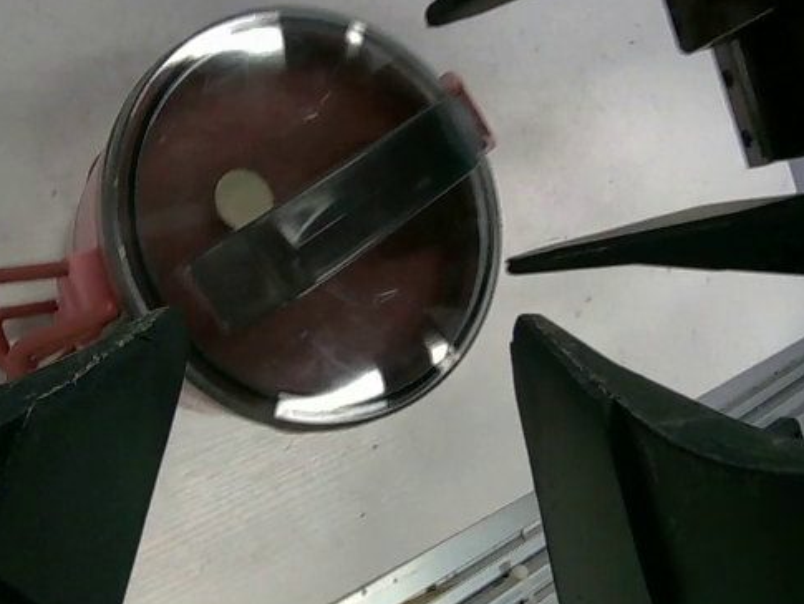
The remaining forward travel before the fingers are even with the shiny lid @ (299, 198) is 4 cm.
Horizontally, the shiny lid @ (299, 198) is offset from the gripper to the left.
